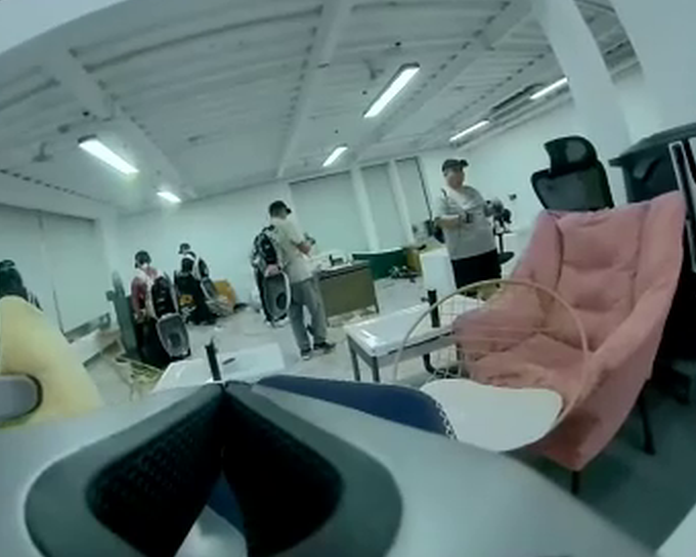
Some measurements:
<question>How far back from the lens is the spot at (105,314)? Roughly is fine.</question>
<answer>roughly 432 centimetres</answer>
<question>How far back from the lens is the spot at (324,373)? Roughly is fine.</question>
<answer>roughly 305 centimetres</answer>
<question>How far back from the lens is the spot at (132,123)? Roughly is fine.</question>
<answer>roughly 224 centimetres</answer>
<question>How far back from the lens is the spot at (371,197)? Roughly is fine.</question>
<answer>roughly 564 centimetres</answer>
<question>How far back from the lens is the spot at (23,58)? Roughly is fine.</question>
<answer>roughly 75 centimetres</answer>
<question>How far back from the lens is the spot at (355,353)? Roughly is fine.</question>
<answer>roughly 174 centimetres</answer>
